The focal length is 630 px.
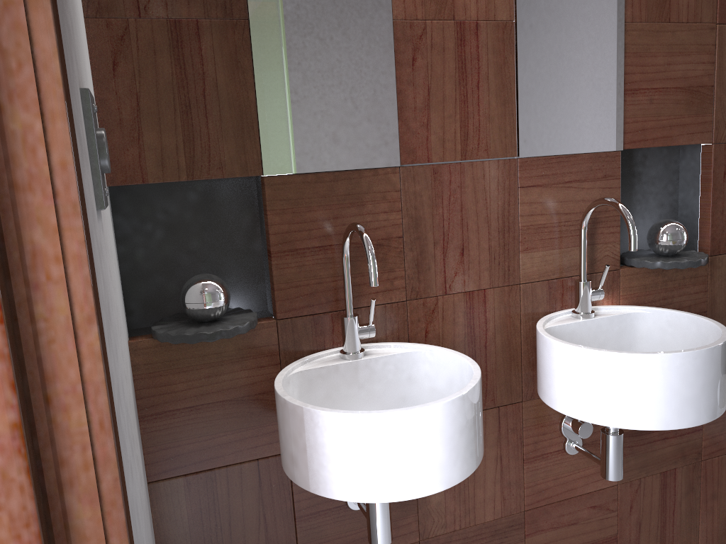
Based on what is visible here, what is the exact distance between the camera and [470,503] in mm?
1651

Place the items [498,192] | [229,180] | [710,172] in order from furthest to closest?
[710,172] > [498,192] > [229,180]

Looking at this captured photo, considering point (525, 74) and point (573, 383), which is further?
point (525, 74)

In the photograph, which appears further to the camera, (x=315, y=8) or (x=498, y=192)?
(x=498, y=192)

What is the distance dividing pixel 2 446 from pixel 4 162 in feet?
0.89

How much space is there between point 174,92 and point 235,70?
0.13m

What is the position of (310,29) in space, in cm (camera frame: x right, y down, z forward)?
(-11, -51, 133)

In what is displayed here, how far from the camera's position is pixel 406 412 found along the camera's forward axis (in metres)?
1.07

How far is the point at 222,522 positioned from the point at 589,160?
1257 mm

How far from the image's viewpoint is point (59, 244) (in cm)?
62

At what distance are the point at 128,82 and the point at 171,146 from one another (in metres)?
0.14

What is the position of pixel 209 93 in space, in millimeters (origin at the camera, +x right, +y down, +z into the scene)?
(-312, -364, 1280)

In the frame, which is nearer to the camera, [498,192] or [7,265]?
[7,265]

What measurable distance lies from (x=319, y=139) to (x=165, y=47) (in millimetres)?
356

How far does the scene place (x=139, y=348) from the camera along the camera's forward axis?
1308mm

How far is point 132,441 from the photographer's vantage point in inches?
39.6

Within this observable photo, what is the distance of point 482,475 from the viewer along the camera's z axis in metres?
1.65

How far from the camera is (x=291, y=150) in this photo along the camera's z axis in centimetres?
135

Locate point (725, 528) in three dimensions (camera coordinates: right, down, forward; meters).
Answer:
(1.16, 0.82, 2.00)

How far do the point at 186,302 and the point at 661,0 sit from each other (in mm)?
1407

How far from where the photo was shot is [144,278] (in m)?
1.40

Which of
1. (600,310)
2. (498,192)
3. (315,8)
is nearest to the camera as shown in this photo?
(315,8)

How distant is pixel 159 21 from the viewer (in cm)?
123
